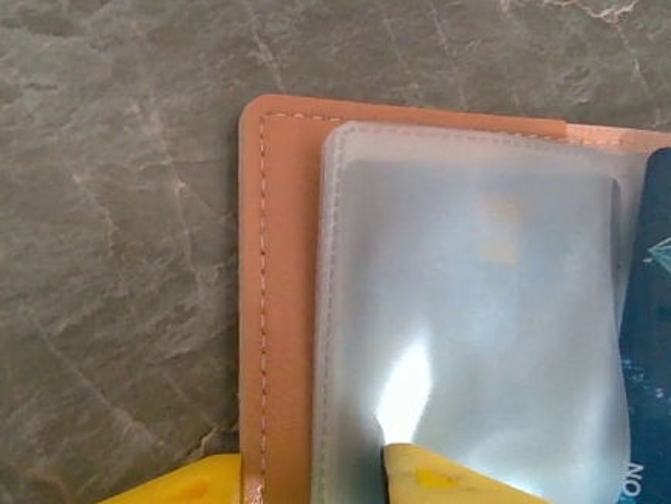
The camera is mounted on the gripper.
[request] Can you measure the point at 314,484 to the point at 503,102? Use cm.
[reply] I get 7.7 cm.
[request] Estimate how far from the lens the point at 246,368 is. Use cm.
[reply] Close to 9.4 cm.
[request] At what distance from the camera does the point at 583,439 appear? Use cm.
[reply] Close to 10.3 cm.
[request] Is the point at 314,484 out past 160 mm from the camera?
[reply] No.
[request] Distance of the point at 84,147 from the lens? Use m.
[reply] I'd estimate 0.090 m.
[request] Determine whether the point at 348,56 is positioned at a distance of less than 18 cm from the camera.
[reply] Yes.
